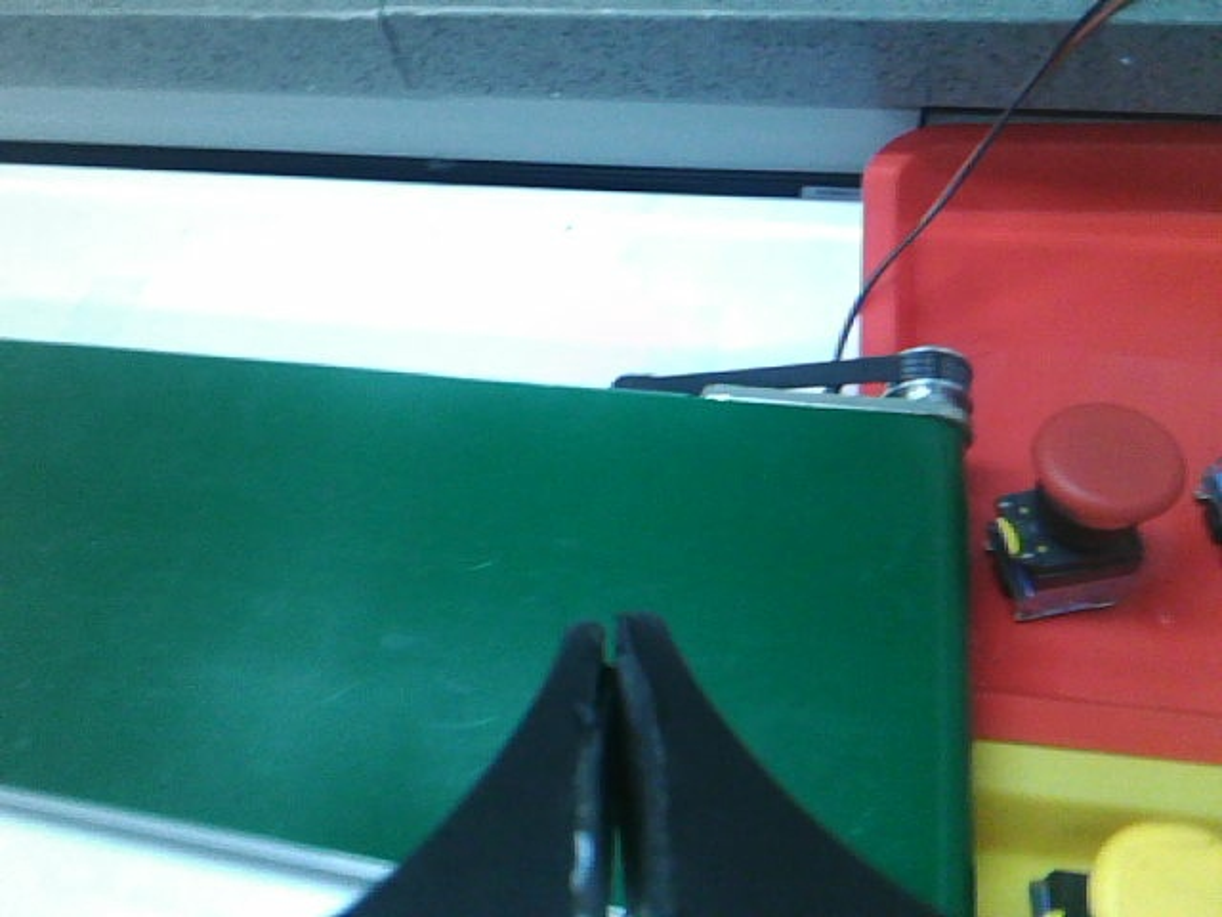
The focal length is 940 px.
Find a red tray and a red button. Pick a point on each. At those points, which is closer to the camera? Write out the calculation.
Red tray: at (1070, 251), depth ~ 39.1 cm
Red button: at (1106, 469), depth ~ 25.2 cm
Depths: 25.2 < 39.1
Closer to the camera: red button
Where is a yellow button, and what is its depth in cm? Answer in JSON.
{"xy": [1150, 874], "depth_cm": 19.8}
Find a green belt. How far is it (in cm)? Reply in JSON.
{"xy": [442, 575], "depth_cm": 26.8}
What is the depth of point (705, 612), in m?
0.25
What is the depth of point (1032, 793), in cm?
25.4
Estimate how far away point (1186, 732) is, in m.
0.26
